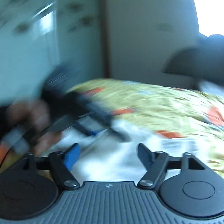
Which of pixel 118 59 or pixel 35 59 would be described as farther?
pixel 118 59

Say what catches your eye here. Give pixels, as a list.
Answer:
- bright window (222, 15)
- towel (110, 169)

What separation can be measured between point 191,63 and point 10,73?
1.59m

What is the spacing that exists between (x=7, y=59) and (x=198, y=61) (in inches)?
65.17

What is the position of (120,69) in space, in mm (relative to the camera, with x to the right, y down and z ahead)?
(106, -533, 1572)

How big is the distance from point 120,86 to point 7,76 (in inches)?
30.40

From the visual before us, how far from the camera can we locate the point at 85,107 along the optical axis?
0.19m

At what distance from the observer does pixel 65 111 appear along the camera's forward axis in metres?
0.20

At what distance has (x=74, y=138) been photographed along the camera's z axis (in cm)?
27.9

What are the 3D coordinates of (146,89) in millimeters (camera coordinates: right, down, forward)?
(183, -120, 657)

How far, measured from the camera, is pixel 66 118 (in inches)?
7.93

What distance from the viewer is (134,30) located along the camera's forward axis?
1275 mm

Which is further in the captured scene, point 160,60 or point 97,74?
point 97,74

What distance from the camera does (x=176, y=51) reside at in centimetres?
113.7

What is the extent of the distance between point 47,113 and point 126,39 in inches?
58.58

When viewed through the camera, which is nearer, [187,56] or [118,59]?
[187,56]

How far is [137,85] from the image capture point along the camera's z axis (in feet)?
2.40

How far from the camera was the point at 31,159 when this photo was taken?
74 mm
